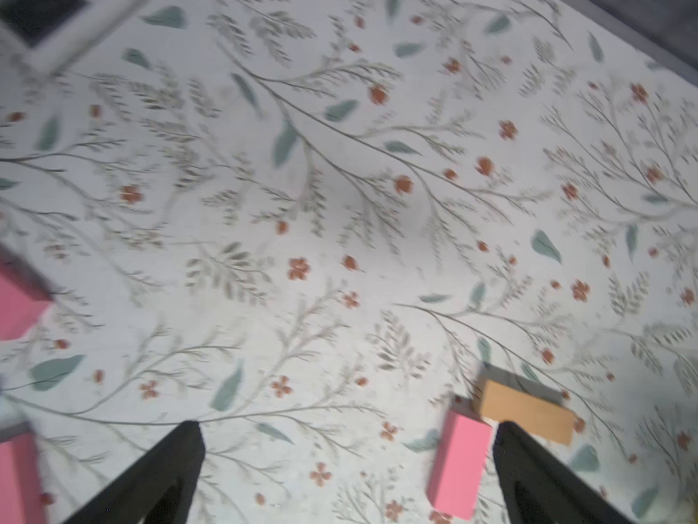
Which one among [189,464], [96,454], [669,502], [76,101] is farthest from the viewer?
[669,502]

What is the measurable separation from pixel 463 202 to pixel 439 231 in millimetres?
32

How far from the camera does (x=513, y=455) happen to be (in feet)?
0.280

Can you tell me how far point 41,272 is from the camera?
204mm

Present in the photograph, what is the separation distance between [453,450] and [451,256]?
131mm

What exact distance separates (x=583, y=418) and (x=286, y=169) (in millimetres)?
298

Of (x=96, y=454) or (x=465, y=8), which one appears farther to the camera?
(x=465, y=8)

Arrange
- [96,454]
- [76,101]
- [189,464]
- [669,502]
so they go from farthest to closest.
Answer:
[669,502]
[76,101]
[96,454]
[189,464]

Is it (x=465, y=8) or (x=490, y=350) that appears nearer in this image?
(x=490, y=350)

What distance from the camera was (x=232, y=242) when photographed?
22.3 cm

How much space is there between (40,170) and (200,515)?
9.60 inches

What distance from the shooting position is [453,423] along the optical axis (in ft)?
0.718

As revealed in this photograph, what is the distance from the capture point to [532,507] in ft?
0.260

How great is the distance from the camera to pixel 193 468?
9.1 cm

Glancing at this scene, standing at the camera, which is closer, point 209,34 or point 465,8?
point 209,34

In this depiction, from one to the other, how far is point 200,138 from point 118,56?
3.29 inches

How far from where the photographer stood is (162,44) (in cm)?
23.3

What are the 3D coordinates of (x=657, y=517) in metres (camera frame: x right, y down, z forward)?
(0.244, 0.189, 0.244)

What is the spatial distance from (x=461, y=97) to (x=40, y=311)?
0.345 meters

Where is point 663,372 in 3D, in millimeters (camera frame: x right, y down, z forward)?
(266, 87, 261)

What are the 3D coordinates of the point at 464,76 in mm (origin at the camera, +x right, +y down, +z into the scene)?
(100, -152, 268)

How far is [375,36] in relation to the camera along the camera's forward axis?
26.0 cm

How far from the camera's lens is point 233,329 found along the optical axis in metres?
0.216
